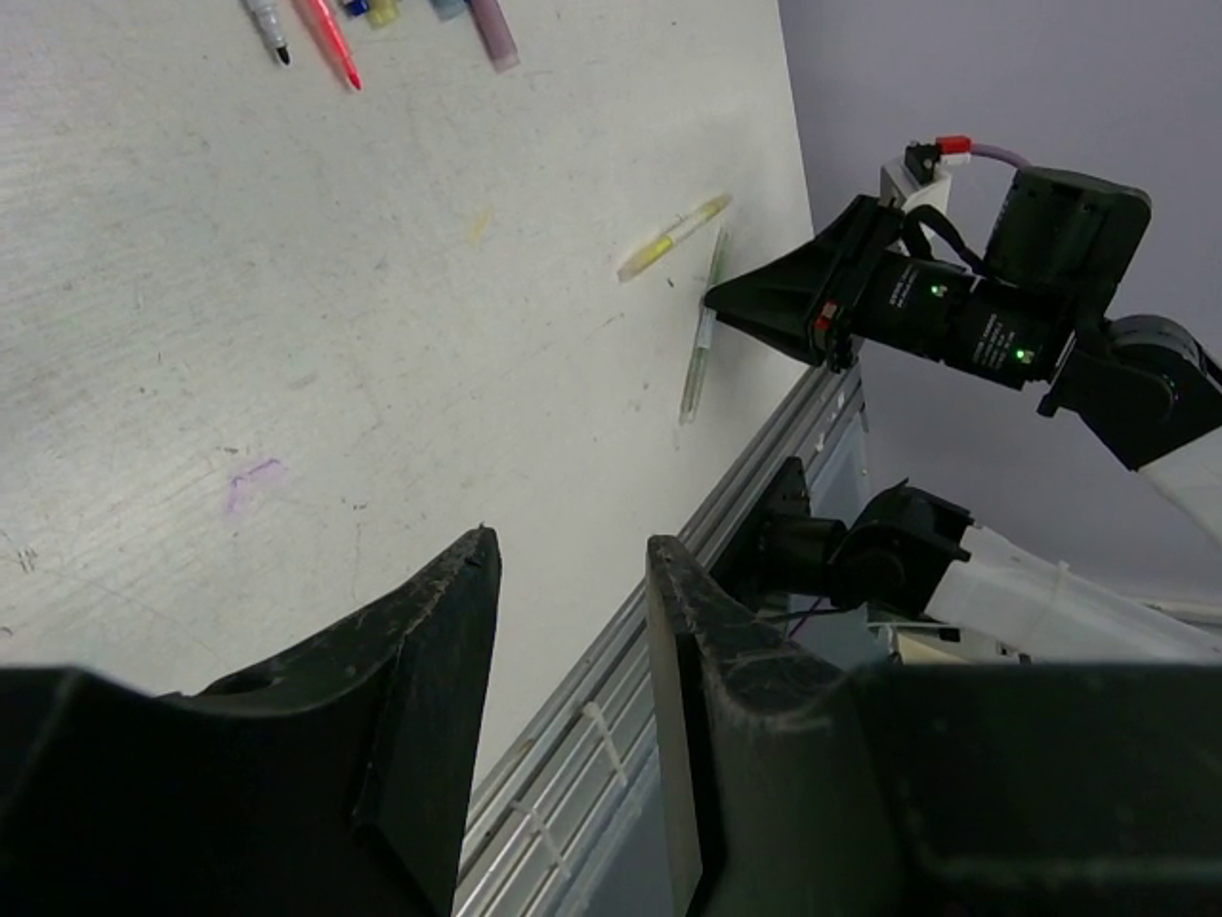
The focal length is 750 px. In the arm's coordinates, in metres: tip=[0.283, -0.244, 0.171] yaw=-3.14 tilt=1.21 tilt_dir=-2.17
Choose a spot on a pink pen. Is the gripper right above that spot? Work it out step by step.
Pink pen: at (340, 56)
Going straight down, the gripper lands at: (174, 518)
Error right in the picture ~ 0.052 m
Error up in the picture ~ 0.168 m
Picture right, in the arm's axes = (cos(yaw), sin(yaw)) = (cos(-3.14), sin(-3.14)) = (-1.000, -0.002)
Picture up, in the arm's axes = (-sin(yaw), cos(yaw)) = (0.002, -1.000)
Move = error right * picture right + error up * picture up = 0.052 * (-1.000, -0.002) + 0.168 * (0.002, -1.000) = (-0.052, -0.168) m
New position = tip + move = (0.283, -0.244) + (-0.052, -0.168) = (0.231, -0.412) m
Length of the move = sqrt((-0.052)**2 + (-0.168)**2) = 0.176 m
Lined up (within 0.02 m)? 0.176 >= 0.02, so no
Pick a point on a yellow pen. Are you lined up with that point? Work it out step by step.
Yellow pen: at (690, 224)
Going straight down, the gripper lands at: (174, 518)
Error right in the picture ~ 0.331 m
Error up in the picture ~ 0.179 m
Picture right, in the arm's axes = (cos(yaw), sin(yaw)) = (cos(-3.14), sin(-3.14)) = (-1.000, -0.002)
Picture up, in the arm's axes = (-sin(yaw), cos(yaw)) = (0.002, -1.000)
Move = error right * picture right + error up * picture up = 0.331 * (-1.000, -0.002) + 0.179 * (0.002, -1.000) = (-0.331, -0.180) m
New position = tip + move = (0.283, -0.244) + (-0.331, -0.180) = (-0.048, -0.424) m
Length of the move = sqrt((-0.331)**2 + (-0.180)**2) = 0.377 m
Lined up (within 0.02 m)? 0.377 >= 0.02, so no
